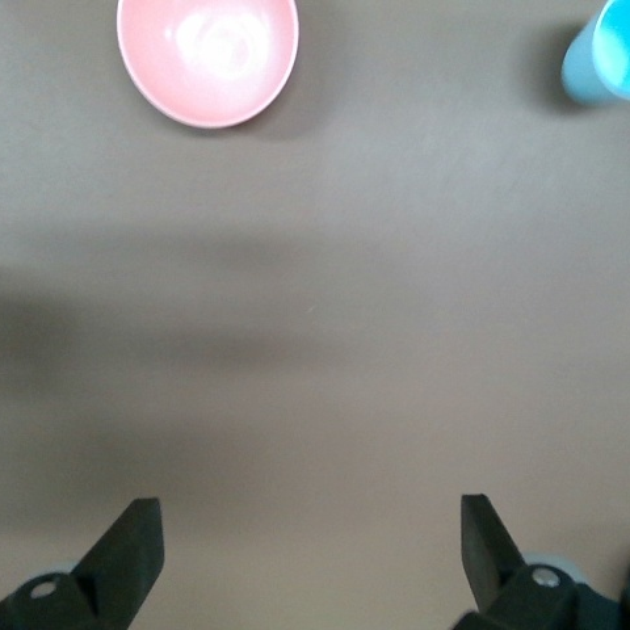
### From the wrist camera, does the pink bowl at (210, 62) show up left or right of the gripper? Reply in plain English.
Left for the pink bowl.

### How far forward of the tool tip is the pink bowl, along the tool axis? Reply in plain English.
That'd be 11.1 inches.

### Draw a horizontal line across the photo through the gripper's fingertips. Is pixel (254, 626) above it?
No.

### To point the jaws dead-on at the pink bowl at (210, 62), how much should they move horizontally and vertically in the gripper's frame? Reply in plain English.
Shift 3.9 inches left and 9.4 inches up.

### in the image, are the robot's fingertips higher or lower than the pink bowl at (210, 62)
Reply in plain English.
The robot's fingertips are lower in the image.

